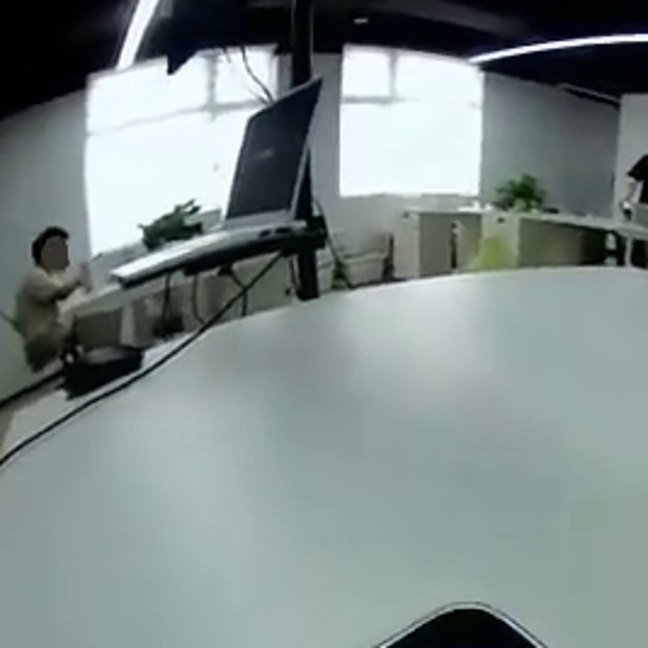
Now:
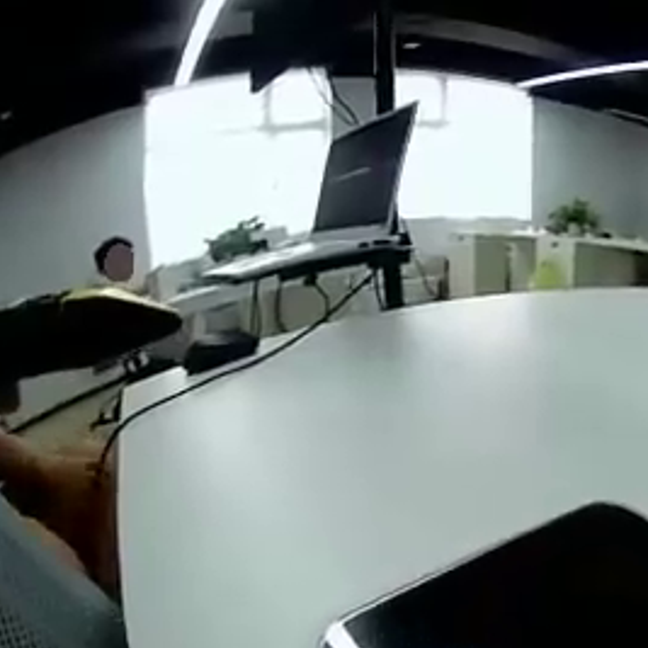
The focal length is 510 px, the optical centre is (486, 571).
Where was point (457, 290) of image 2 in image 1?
[401, 268]
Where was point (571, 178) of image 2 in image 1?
[521, 153]
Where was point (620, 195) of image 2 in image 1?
[571, 170]
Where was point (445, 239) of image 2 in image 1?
[390, 215]
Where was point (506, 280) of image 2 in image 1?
[451, 258]
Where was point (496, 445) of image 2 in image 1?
[352, 500]
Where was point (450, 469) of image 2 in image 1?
[286, 544]
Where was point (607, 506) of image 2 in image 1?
[474, 605]
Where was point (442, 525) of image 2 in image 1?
[258, 640]
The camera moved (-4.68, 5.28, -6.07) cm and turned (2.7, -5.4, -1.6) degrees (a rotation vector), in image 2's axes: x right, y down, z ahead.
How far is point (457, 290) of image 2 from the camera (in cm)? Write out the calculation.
Match in image 1: (401, 268)
Lens distortion: too large to triangulate
Depth ≈ 448.6 cm
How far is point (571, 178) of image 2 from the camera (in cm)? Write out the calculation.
Match in image 1: (521, 153)
Lens distortion: too large to triangulate
Depth ≈ 448.6 cm
